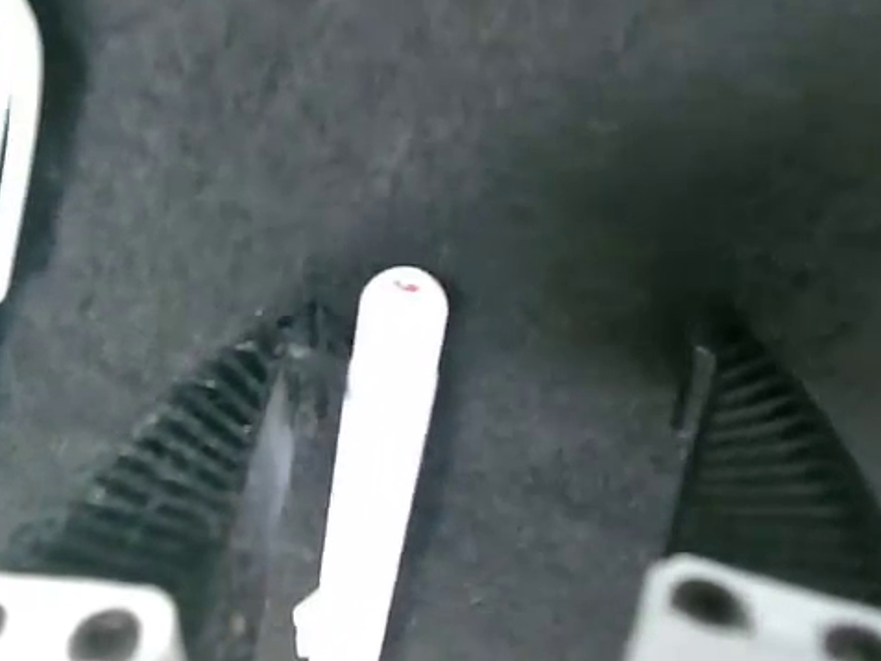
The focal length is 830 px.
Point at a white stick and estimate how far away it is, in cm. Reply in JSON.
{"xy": [385, 458], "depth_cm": 12.3}
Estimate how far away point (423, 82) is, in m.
0.098
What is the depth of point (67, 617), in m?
0.073
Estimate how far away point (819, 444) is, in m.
0.094
